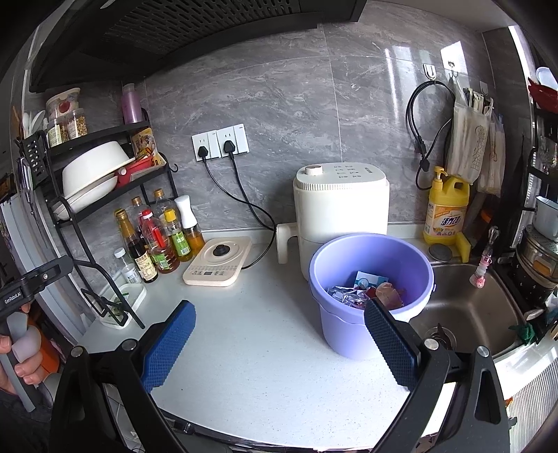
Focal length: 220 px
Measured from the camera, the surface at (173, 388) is 30.0 centimetres away.
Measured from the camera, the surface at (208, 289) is 55.0 centimetres away.
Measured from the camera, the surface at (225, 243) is 70.2 centimetres away.
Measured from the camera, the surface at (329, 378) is 30.2 centimetres away.
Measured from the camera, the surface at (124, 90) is 42.2 centimetres away.
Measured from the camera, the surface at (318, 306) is 44.9 centimetres away.
